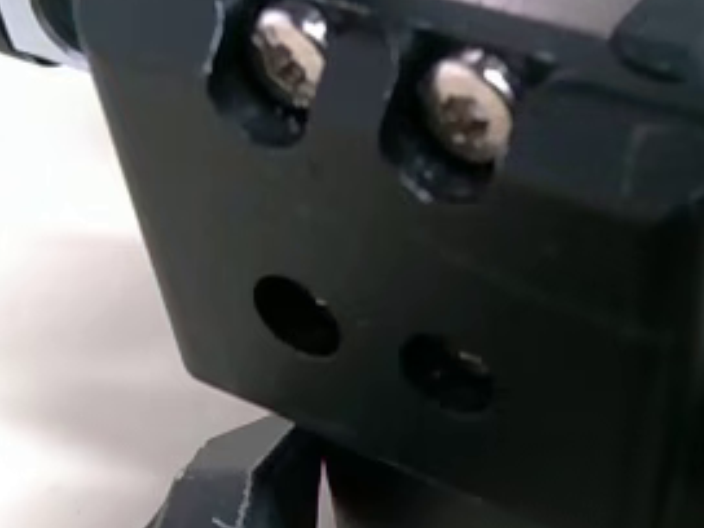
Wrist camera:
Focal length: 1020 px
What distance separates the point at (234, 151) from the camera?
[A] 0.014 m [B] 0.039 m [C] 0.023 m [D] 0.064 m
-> D
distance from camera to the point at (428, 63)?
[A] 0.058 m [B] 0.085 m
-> A
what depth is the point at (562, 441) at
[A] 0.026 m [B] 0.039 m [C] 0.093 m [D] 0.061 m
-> D
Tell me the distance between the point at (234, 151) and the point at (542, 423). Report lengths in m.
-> 0.025 m
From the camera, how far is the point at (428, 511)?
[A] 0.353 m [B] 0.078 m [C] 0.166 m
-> B
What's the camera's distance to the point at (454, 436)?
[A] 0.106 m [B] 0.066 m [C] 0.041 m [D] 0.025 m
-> B
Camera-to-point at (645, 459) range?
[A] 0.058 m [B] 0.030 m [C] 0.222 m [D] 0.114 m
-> A
